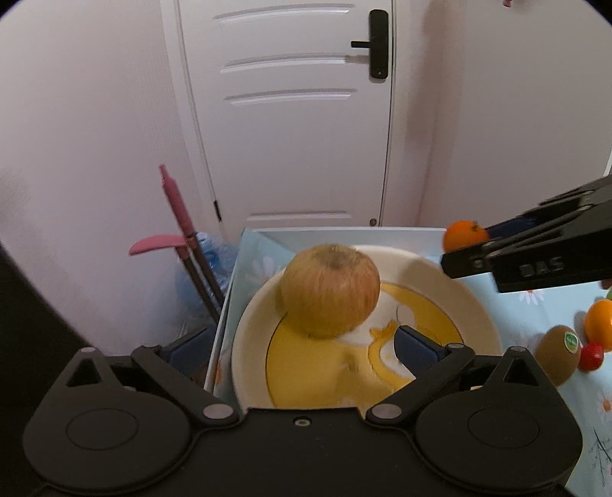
Which is closer: point (101, 195), point (137, 103)? Answer in a sentence. Pretty sure it's point (101, 195).
Estimate depth: point (539, 314). Give it in meters. Answer in a sentence. It's about 0.226 m away.
Which has the lower depth value, point (285, 350) or point (402, 99)? Answer in a sentence. The nearer one is point (285, 350).
